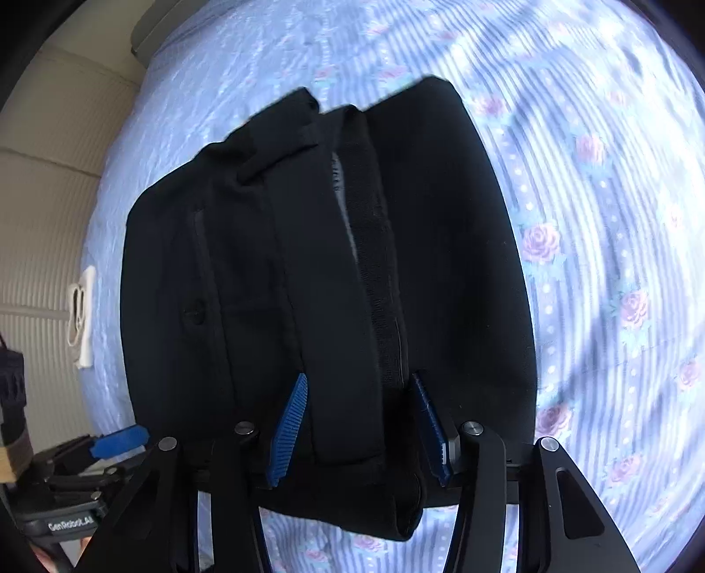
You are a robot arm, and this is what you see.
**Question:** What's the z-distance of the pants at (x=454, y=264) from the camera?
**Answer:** Its depth is about 115 mm.

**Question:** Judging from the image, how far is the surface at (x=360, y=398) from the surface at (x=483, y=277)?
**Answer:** I get 75 mm.

